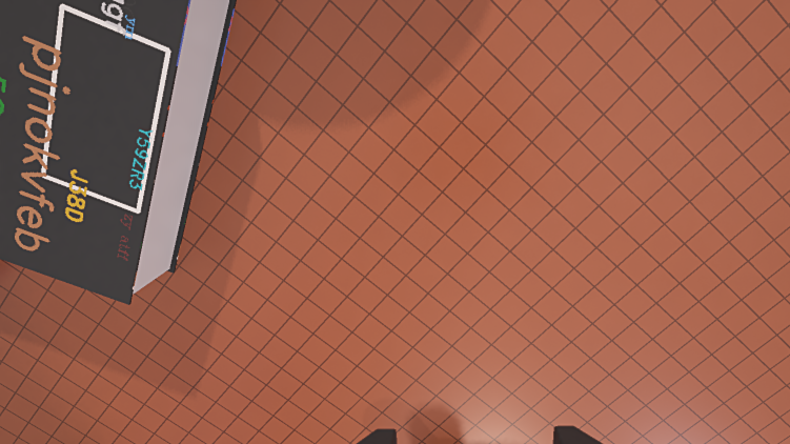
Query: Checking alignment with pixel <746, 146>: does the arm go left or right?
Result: right
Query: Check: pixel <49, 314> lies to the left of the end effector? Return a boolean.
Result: True
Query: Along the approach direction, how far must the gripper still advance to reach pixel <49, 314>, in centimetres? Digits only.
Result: 13.1
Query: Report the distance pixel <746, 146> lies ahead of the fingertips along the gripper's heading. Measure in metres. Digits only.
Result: 0.126
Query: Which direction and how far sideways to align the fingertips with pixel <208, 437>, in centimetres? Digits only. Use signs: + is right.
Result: -12.7
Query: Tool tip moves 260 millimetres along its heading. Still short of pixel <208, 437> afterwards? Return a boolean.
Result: False
